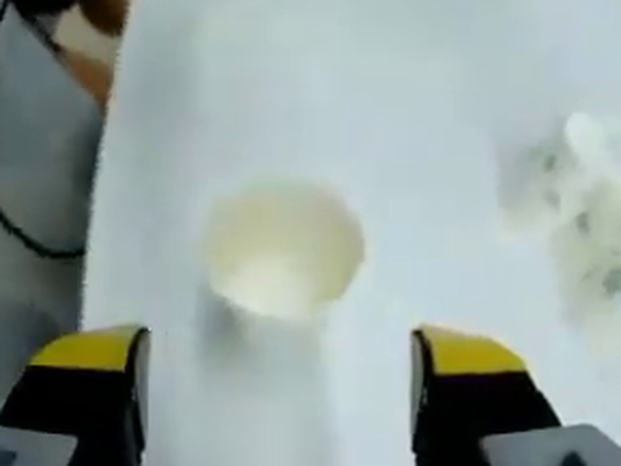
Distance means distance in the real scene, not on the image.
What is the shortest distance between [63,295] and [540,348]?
0.312 meters

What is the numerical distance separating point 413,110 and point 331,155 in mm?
87

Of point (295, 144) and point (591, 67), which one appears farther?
point (591, 67)

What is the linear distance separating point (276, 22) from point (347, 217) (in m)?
0.266

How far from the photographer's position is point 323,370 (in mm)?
253

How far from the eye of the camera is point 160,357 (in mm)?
243

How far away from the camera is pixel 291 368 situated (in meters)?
0.252

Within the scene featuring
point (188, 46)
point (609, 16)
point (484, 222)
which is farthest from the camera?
point (609, 16)

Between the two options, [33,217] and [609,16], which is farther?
[609,16]

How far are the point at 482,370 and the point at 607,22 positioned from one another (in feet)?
2.064

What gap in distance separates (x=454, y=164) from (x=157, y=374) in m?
0.252

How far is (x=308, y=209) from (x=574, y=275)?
0.734 feet

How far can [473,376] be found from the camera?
95 mm

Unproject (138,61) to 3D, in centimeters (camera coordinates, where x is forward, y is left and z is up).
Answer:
(34.6, 14.5, 14.1)

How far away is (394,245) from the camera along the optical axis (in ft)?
0.973

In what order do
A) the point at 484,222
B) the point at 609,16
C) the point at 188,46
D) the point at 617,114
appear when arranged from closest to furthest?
the point at 484,222 → the point at 188,46 → the point at 617,114 → the point at 609,16

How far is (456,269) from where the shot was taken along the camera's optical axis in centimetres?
29.4

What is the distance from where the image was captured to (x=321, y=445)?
0.233 meters

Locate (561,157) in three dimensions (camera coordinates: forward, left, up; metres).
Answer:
(0.268, -0.167, 0.041)

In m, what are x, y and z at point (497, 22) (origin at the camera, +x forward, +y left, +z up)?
(0.440, -0.214, 0.223)

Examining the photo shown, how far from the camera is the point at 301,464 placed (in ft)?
0.742

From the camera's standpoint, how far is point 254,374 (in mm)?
247

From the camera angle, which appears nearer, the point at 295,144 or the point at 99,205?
the point at 99,205
